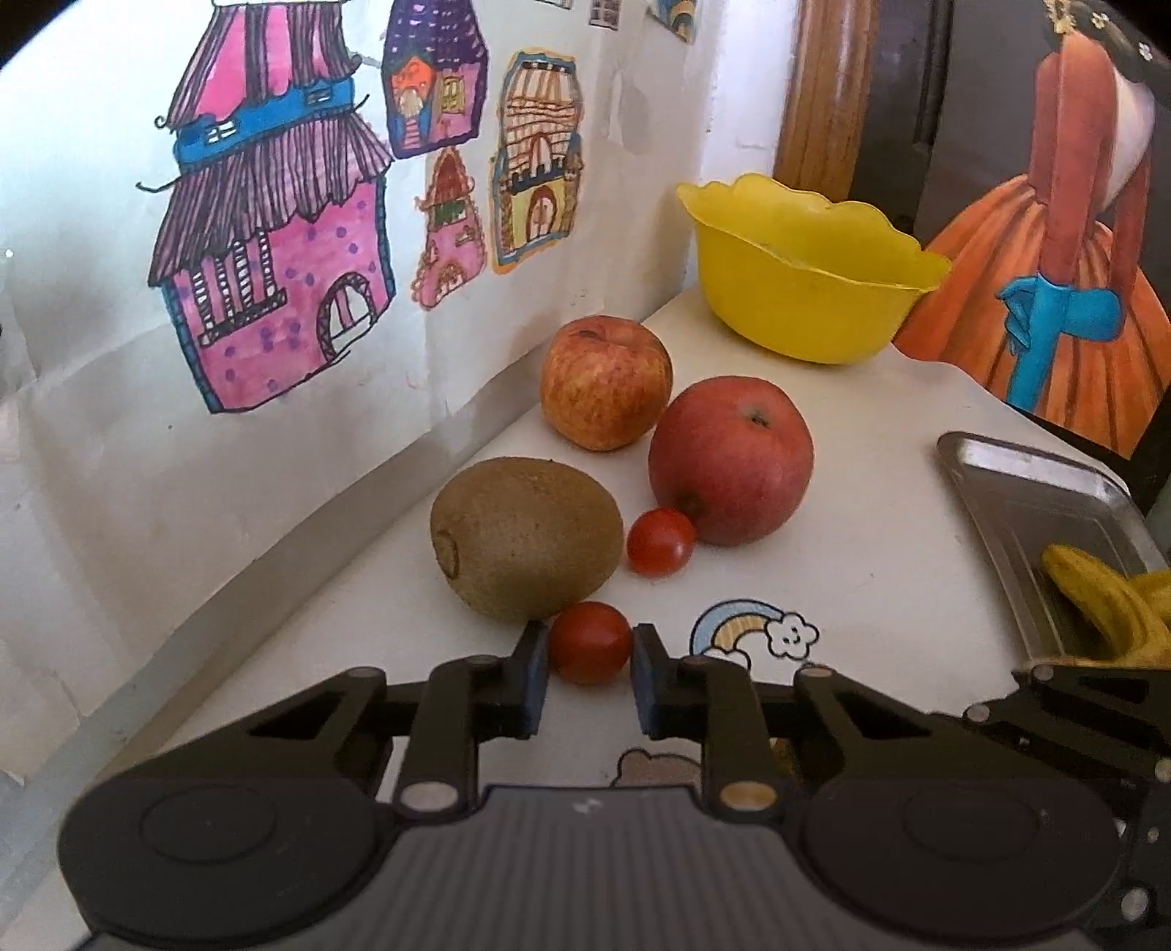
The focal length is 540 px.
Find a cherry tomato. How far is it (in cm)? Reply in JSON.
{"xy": [591, 641], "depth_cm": 14.7}
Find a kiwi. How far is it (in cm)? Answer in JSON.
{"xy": [526, 536], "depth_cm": 15.5}
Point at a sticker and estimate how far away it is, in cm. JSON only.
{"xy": [453, 259], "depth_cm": 18.3}
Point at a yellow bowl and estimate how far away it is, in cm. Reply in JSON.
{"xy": [814, 279], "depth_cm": 29.9}
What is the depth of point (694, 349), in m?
0.37
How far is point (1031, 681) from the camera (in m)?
0.12
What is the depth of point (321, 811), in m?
0.05
